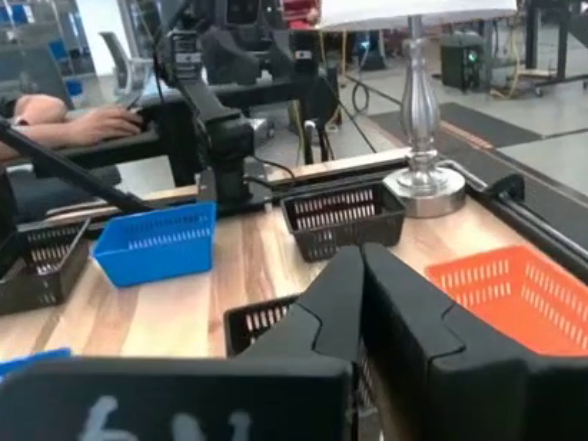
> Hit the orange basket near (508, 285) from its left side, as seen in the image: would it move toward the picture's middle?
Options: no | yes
no
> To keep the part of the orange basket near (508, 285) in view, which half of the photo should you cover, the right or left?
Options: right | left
left
